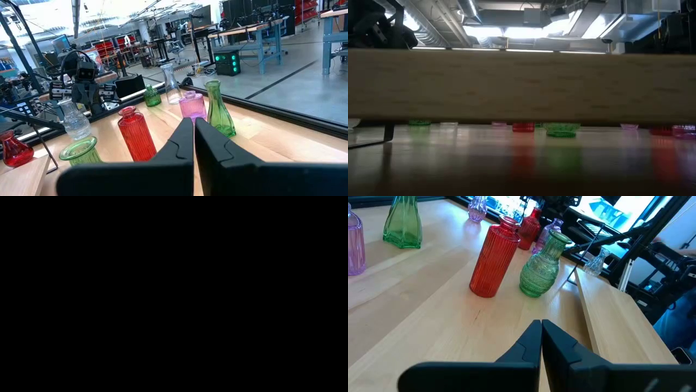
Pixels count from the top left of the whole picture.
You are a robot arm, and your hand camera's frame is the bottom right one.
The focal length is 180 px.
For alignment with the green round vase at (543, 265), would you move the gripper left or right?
Confirmed: right.
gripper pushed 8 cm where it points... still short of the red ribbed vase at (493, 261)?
yes
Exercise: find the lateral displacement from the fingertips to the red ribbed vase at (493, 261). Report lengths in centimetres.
Probably 5.7 cm to the left.
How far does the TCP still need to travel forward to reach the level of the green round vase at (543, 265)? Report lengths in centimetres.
24.4 cm ahead.
